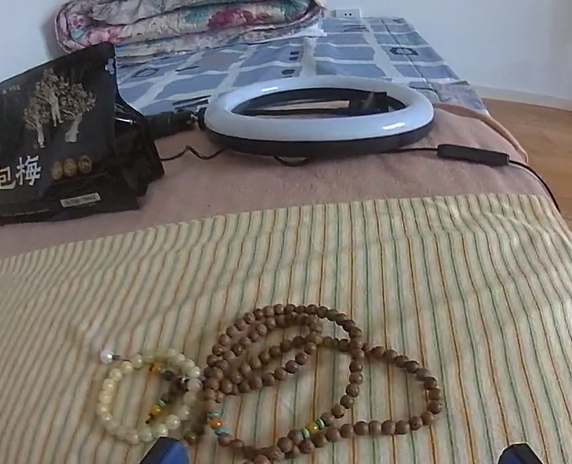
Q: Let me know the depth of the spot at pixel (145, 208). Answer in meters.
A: It's about 0.367 meters away.
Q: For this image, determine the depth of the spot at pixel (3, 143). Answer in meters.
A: About 0.367 meters from the camera.
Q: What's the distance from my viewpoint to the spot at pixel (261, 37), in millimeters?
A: That's 1025 millimeters.
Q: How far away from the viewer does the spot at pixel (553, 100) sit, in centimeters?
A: Its depth is about 143.8 centimeters.
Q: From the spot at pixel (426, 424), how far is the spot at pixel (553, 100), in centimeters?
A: My estimate is 174.7 centimeters.
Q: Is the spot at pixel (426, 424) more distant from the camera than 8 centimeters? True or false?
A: True.
